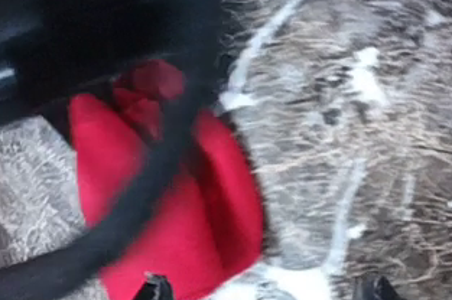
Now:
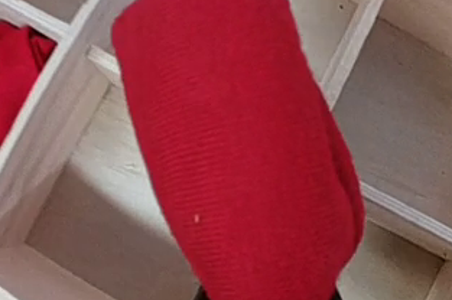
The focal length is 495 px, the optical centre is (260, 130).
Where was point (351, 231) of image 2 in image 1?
on the gripper
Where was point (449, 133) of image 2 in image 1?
out of view
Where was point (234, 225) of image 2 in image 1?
moved
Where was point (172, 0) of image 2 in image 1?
moved
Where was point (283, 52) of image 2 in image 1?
moved
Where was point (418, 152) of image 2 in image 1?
out of view
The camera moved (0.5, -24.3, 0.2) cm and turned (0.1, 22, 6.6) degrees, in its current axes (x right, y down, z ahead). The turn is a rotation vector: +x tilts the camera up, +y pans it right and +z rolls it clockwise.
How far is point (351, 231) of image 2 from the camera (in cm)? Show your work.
Match in image 1: it moves with the camera, so can't triangulate
Estimated depth: about 7.1 cm
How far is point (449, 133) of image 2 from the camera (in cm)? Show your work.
Match in image 1: out of view, so can't triangulate
Estimated depth: about 18.9 cm
